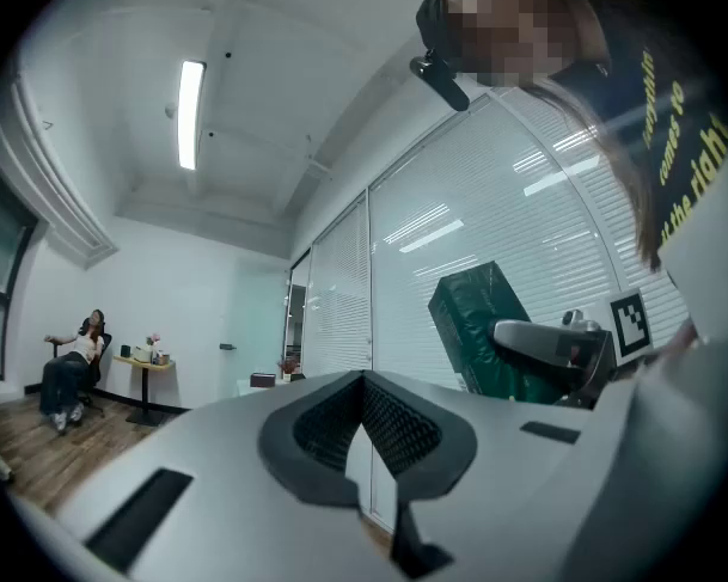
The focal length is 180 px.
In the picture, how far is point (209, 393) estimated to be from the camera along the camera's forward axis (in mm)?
1755

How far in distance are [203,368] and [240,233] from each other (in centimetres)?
212.5

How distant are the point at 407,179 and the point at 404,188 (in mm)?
64

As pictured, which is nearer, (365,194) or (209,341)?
(365,194)

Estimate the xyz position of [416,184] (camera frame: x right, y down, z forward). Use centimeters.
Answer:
(32.5, -65.1, 98.5)

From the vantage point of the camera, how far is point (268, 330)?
7.949 feet

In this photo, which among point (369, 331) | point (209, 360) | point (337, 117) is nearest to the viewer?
point (369, 331)

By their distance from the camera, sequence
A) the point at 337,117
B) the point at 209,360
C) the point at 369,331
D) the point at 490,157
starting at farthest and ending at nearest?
1. the point at 209,360
2. the point at 337,117
3. the point at 369,331
4. the point at 490,157

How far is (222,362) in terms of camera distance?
196.6 cm

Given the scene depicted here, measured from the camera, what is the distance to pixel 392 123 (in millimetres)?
1244

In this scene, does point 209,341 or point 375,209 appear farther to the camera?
point 209,341

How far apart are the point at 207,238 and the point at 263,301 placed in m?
1.318

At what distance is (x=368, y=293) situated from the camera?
1139 mm

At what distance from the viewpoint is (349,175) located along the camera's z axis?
1.684m

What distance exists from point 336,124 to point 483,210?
201.6cm

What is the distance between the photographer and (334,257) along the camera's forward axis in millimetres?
1662

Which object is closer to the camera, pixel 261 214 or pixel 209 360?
pixel 209 360

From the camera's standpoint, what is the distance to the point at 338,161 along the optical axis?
201.9cm

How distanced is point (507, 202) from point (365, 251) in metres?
0.917

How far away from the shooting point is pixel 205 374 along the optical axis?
5.867ft

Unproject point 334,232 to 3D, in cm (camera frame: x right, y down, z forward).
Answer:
(-30.7, -60.4, 178.5)

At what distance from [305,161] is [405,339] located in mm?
2470

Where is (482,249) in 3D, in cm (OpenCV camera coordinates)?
(48.0, -16.7, 64.6)
